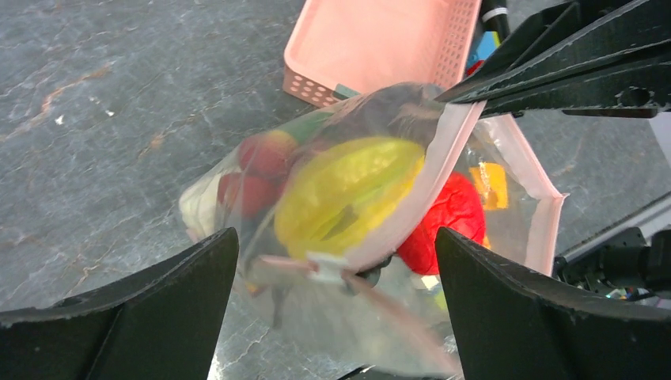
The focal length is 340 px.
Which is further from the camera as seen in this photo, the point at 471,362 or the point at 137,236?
the point at 137,236

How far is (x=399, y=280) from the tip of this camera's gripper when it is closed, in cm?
31.5

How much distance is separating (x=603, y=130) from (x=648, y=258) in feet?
0.840

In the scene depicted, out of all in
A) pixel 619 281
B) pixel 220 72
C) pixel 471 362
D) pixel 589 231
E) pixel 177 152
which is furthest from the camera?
pixel 589 231

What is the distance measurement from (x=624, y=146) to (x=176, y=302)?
2.569 feet

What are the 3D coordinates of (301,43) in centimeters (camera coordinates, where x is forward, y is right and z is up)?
(46.0, -5.3, 20.0)

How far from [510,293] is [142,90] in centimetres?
43.6

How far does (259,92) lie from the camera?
43.5cm

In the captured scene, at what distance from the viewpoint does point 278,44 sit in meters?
0.454

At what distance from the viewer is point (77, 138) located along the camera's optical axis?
0.365 meters

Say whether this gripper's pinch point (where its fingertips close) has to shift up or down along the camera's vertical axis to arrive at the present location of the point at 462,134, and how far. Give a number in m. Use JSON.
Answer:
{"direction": "up", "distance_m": 0.044}

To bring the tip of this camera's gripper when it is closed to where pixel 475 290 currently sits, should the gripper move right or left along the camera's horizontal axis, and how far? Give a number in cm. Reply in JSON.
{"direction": "right", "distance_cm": 4.4}

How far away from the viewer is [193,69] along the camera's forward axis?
16.36 inches

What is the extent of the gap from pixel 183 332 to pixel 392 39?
1.654 feet

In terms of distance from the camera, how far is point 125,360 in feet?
0.232

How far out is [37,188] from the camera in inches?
13.66

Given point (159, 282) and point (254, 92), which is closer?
point (159, 282)

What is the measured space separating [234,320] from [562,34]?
0.380 metres

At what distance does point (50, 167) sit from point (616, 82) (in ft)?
1.533

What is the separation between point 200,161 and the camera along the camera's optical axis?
399mm

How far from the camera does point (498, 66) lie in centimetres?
17.7

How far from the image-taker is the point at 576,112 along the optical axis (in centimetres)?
18.0

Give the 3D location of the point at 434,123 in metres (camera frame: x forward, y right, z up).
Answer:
(0.167, 0.045, 0.033)

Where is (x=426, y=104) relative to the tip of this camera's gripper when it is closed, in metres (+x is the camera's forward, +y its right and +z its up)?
(0.029, 0.047, 0.064)

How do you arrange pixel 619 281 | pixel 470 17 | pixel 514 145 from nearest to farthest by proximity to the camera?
pixel 514 145
pixel 470 17
pixel 619 281

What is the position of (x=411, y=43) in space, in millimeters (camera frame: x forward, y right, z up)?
(517, 107, 223)

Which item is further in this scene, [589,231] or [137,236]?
[589,231]
